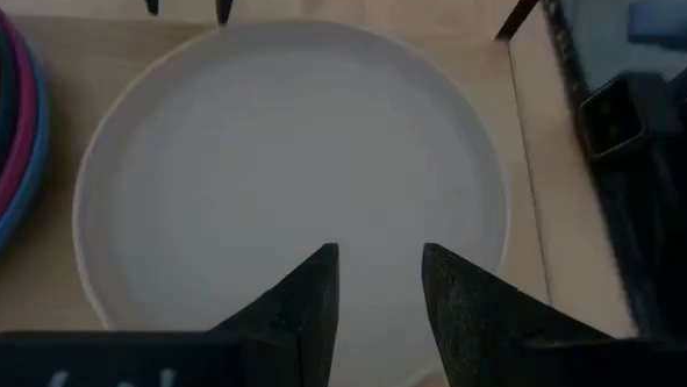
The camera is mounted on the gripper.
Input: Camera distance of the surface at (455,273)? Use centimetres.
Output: 8.3 centimeters
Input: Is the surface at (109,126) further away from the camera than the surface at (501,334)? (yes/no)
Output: Yes
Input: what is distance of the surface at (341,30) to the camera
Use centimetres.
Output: 19.1 centimeters
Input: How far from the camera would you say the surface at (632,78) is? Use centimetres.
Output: 22.3 centimeters
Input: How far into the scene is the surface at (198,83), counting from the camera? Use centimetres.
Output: 19.7 centimeters
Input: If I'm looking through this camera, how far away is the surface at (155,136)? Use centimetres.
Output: 19.3 centimeters
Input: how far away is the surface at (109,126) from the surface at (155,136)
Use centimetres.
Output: 2.4 centimeters
